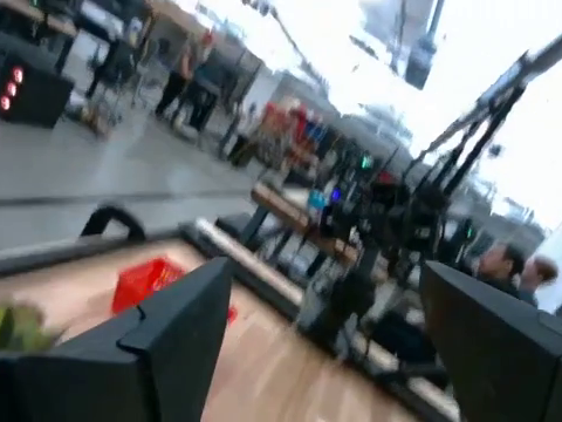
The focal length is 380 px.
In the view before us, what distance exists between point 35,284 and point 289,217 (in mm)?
1389

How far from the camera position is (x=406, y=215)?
525mm

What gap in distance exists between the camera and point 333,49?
4753 mm

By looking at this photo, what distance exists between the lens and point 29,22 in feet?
11.331

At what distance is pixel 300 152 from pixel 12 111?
3.041 meters

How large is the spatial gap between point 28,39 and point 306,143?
3.047m

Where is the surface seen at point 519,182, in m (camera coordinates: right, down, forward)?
(2.542, -0.306, 3.922)

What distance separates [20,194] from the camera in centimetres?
228.4

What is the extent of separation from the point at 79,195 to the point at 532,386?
298.8 cm

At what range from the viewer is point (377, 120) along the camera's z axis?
4.752 metres

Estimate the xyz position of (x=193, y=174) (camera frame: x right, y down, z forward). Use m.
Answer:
(-1.055, -0.447, 4.664)

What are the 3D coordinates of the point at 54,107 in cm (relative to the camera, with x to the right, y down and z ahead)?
(-192.8, -88.3, 329.5)

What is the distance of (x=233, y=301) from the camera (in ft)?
2.329

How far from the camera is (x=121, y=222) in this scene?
0.670 metres

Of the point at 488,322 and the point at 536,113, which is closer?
the point at 488,322

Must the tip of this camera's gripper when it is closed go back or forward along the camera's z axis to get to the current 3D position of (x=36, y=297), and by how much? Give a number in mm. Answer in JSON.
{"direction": "forward", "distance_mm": 344}

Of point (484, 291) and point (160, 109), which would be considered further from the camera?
point (160, 109)

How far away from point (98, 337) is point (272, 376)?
0.560 metres

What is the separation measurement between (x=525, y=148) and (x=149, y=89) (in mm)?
4505

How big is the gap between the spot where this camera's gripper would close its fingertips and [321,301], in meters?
0.732

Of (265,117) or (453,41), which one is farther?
(265,117)

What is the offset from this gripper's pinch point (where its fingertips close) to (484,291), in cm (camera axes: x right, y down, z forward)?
(3.1, -0.2, -2.6)

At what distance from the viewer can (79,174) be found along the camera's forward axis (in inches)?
116.87

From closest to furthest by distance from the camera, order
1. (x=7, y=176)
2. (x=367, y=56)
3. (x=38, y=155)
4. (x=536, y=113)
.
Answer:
(x=7, y=176) → (x=38, y=155) → (x=536, y=113) → (x=367, y=56)

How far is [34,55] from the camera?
324.7 centimetres

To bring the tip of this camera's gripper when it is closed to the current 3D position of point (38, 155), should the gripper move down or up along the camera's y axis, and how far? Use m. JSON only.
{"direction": "up", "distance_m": 0.430}

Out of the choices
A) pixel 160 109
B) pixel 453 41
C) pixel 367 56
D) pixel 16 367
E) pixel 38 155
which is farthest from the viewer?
pixel 160 109
